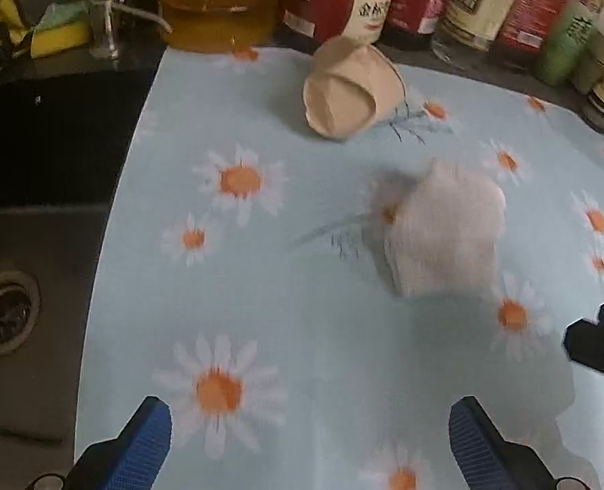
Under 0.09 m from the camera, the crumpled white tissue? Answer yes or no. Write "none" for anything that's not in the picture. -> No.
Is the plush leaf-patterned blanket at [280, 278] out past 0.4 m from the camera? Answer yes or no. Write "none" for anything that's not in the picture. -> none
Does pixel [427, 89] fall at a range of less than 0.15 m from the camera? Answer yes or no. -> No.
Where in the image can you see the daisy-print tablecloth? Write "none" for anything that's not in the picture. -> [311, 357]
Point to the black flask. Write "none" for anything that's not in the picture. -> none
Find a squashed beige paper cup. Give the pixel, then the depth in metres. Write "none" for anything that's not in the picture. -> [349, 89], 0.266 m
